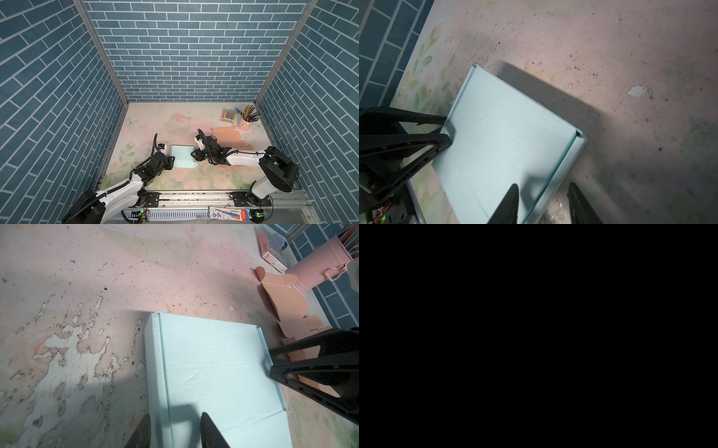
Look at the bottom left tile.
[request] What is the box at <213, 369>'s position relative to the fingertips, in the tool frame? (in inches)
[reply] Roughly 1.5 inches right, 0.6 inches up and 1.4 inches forward.
